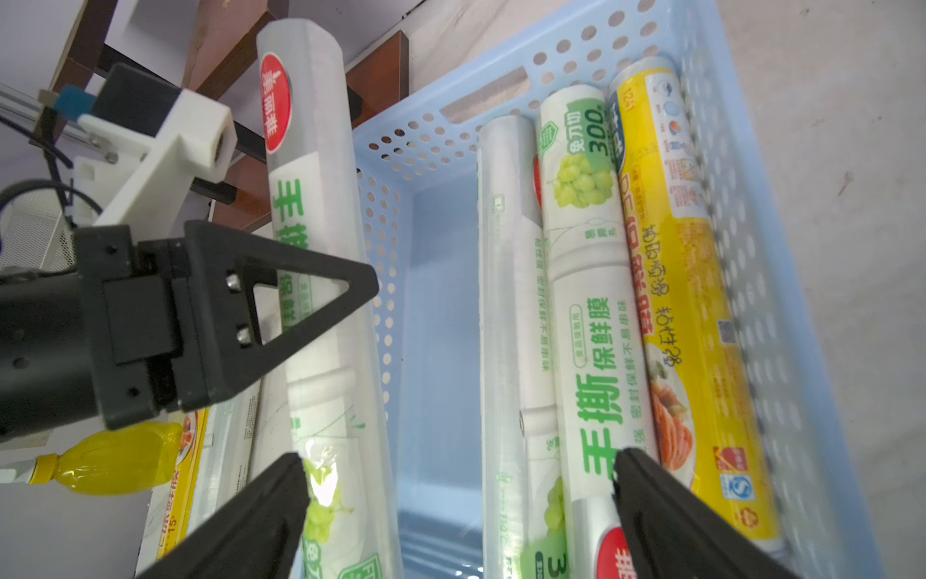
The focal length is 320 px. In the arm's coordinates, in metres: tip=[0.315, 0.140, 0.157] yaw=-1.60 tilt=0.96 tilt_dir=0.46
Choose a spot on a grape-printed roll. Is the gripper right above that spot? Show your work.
Grape-printed roll: pixel (586, 300)
Spot straight below the gripper: (561, 442)
Gap right in the image ≈ 0.022 m
Gap up in the image ≈ 0.068 m
Image right, in the arm's axes = (cos(yaw), sin(yaw)) = (cos(-1.60), sin(-1.60)) = (-0.029, -1.000)
Image up, in the arm's axes = (-sin(yaw), cos(yaw)) = (1.000, -0.029)
Move = gap right × image right + gap up × image up = 0.022 × (-0.029, -1.000) + 0.068 × (1.000, -0.029) = (0.067, -0.024) m
Goal = tip + move = (0.315, 0.140) + (0.067, -0.024) = (0.382, 0.116) m
Length of the move = √(0.067² + (-0.024)²) = 0.071 m
Lined up (within 0.02 m)? 0.071 ≥ 0.02, so no
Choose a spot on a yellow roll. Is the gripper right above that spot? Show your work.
Yellow roll: pixel (691, 311)
Spot straight below the gripper: (561, 442)
Gap right in the image ≈ 0.068 m
Gap up in the image ≈ 0.057 m
Image right, in the arm's axes = (cos(yaw), sin(yaw)) = (cos(-1.60), sin(-1.60)) = (-0.029, -1.000)
Image up, in the arm's axes = (-sin(yaw), cos(yaw)) = (1.000, -0.029)
Move = gap right × image right + gap up × image up = 0.068 × (-0.029, -1.000) + 0.057 × (1.000, -0.029) = (0.055, -0.070) m
Goal = tip + move = (0.315, 0.140) + (0.055, -0.070) = (0.370, 0.070) m
Length of the move = √(0.055² + (-0.070)²) = 0.089 m
Lined up (within 0.02 m)? 0.089 ≥ 0.02, so no
